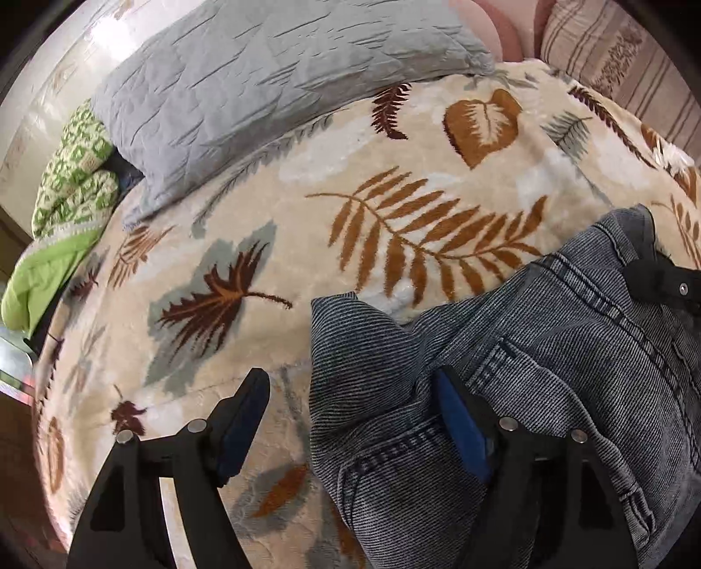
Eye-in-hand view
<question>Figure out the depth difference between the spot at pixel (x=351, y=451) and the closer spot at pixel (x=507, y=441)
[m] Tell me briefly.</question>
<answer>That's about 0.035 metres.</answer>
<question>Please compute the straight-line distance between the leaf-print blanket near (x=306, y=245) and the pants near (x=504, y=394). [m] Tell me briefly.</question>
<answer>They're about 0.161 metres apart.</answer>
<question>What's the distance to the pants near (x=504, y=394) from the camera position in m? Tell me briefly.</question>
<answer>Around 0.095 metres.</answer>
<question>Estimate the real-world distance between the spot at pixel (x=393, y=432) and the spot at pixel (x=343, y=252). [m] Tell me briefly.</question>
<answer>approx 0.123 metres</answer>
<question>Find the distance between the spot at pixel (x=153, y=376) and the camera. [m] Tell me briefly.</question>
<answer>Close to 0.173 metres.</answer>
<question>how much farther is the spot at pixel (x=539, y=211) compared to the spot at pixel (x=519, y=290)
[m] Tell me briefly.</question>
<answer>About 0.036 metres further away.</answer>
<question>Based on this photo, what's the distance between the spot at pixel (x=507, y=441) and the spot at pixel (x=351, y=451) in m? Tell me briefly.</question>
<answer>I get 0.060 metres.</answer>
